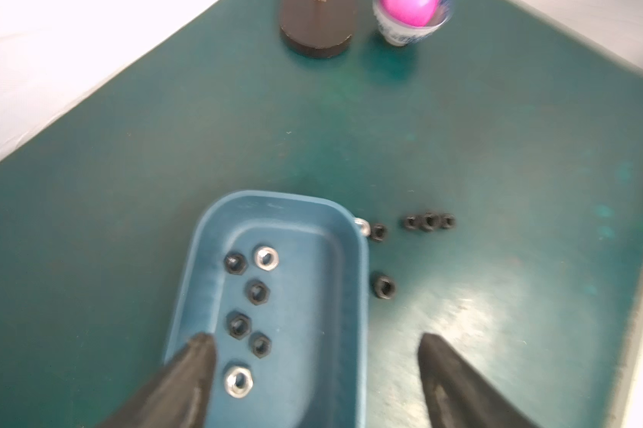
How far in front of the tool tip does the black nut at [235, 264] sit along the tool axis, ignoring sideways offset? [inches] approximately 6.6 inches
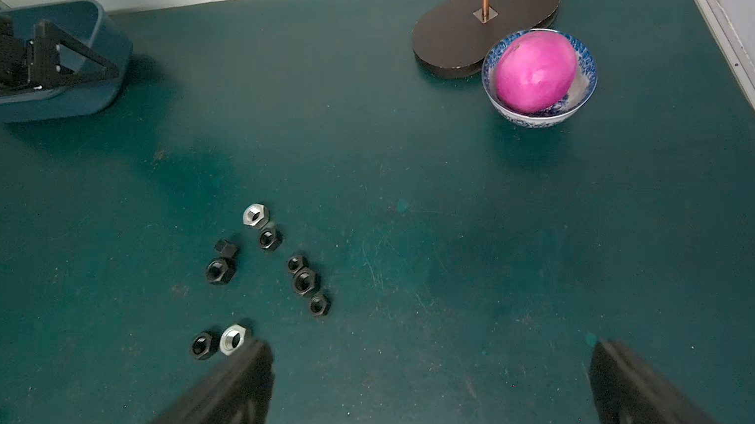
How far in front of the tool tip does the black nut at [304, 280] sit along the tool axis, ignoring sideways offset? [inches] approximately 7.7 inches
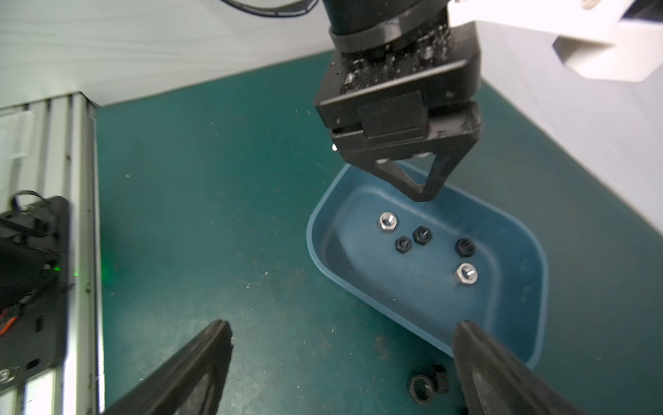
How far in front of the tool tip does the black nut at [422, 235] sit along the tool axis, ignoring sideways offset? [inches] approximately 8.2 inches
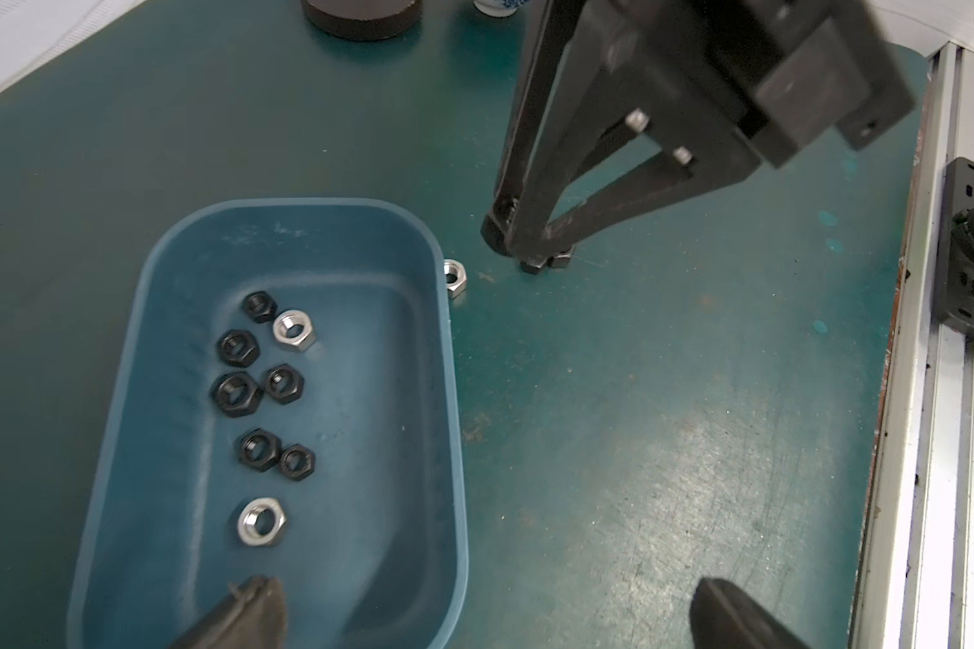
How far in front of the tool tip does the dark nut at [260, 443] sit along the tool axis, ignoring sideways offset? [inches] approximately 5.9 inches
